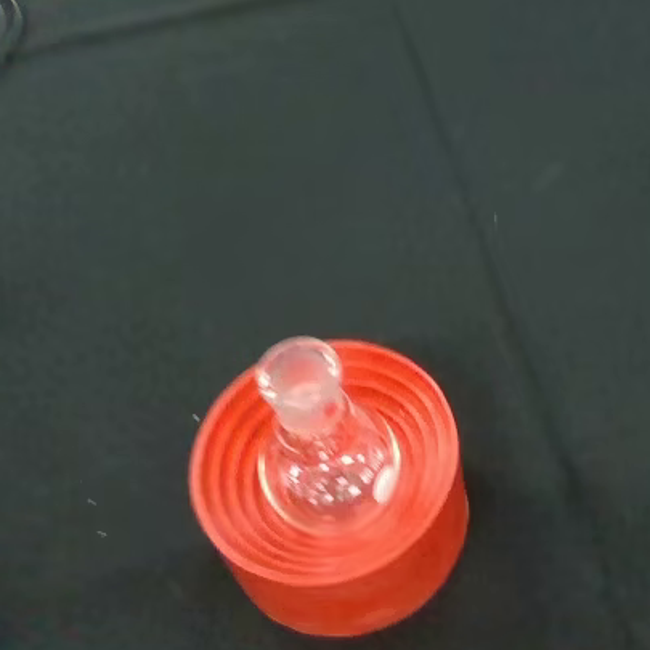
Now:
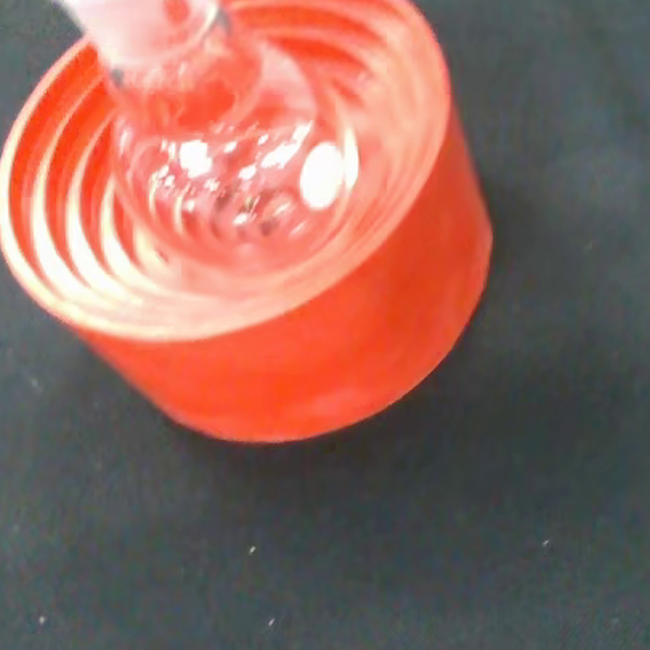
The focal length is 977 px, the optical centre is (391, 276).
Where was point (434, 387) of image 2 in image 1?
[432, 606]
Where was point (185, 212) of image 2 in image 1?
[300, 500]
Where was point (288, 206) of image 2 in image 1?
[361, 501]
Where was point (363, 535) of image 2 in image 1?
out of view
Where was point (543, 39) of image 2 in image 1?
[500, 372]
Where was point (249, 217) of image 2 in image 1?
[338, 506]
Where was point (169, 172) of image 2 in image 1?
[295, 478]
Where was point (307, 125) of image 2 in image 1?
[375, 456]
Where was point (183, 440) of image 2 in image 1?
[276, 632]
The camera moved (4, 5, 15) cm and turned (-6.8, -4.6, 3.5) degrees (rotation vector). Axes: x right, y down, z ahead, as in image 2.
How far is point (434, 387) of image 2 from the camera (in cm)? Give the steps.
In image 1: (432, 606)
Lens distortion: small
With the camera's turn undone = (432, 606) rotated by (6.8, 4.6, -3.5) degrees = (525, 478)
Shift in x = 525 − 434 = 91 px
Pixels from centre = 525 − 391 = 134 px
Depth = (focal length × move right − pixels from centre × move ahead) ÷ shift = (977 × 4 − 134 × 15) ÷ 91 = (3908 − 2010) ÷ 91 = 1898 ÷ 91 = 20.9 cm
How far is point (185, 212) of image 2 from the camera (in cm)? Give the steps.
In image 1: (300, 500)
Lens distortion: small
With the camera's turn undone = (300, 500) rotated by (6.8, 4.6, -3.5) degrees = (390, 383)
Shift in x = 390 − 185 = 205 px
Pixels from centre = 390 − 391 = -1 px
Depth = (focal length × move right − pixels from centre × move ahead) ÷ shift = (977 × 4 − (-1) × 15) ÷ 205 = (3908 − (-15)) ÷ 205 = 3923 ÷ 205 = 19.1 cm
